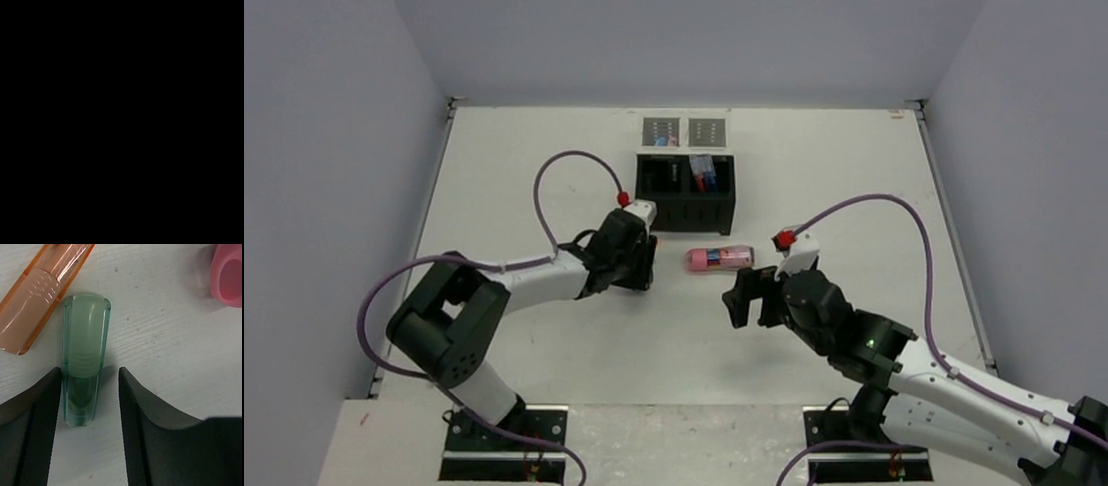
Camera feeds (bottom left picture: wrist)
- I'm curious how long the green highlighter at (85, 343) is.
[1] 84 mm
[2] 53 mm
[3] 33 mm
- 1
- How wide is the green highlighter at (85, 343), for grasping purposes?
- 25 mm.
